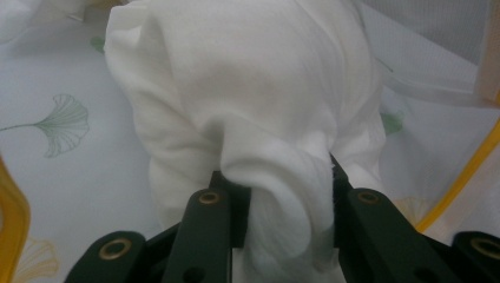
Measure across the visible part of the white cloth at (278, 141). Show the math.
Actual size ≈ 11.6 cm
Edges: (142, 141), (385, 141)
Size in the image = 385 - 142 = 243 px
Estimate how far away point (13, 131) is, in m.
0.17
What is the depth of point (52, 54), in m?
0.21
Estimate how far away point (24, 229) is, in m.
0.14
